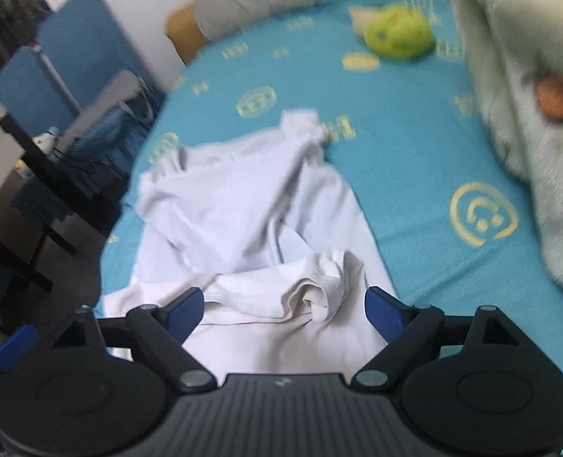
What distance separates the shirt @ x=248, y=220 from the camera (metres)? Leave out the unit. 0.294
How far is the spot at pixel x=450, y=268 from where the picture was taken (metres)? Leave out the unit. 0.224
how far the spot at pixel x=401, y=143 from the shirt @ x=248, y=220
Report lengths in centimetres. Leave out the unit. 20.1
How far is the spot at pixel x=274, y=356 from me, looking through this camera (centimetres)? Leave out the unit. 21.1
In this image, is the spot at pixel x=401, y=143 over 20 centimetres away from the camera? yes
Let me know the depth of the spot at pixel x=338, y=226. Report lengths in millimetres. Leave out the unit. 276
